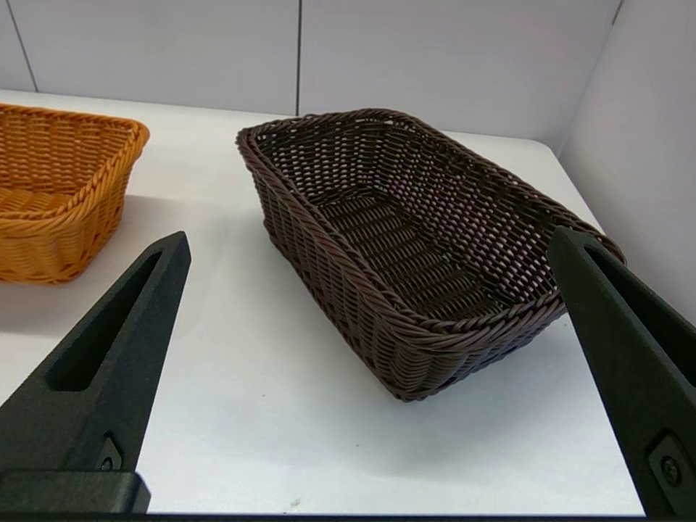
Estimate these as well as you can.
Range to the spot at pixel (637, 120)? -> 52.5 cm
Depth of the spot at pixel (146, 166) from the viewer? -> 53.6 cm
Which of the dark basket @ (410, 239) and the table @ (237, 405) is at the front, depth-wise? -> The table
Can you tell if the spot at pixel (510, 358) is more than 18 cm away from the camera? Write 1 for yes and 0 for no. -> 1
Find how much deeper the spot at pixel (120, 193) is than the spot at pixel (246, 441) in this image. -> 12.7 cm
